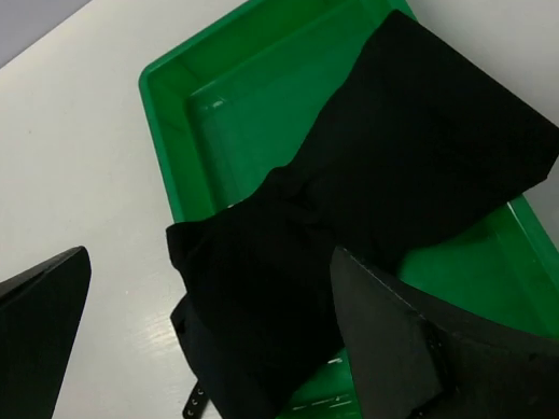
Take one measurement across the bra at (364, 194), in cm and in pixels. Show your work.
Actual size ≈ 30.7 cm
Edges: (188, 364), (488, 76)
Size in pixels = √((488 - 188)² + (364 - 76)²) = 416 px
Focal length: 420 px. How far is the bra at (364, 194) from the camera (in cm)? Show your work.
Distance from the camera = focal length × actual size / size in pixels = 420 × 30.7 / 416 = 31.0 cm
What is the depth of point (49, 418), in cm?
11.8
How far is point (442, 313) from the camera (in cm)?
8.8
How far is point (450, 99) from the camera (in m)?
0.287
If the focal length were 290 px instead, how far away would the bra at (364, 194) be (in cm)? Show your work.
Distance from the camera = focal length × actual size / size in pixels = 290 × 30.7 / 416 = 21.4 cm
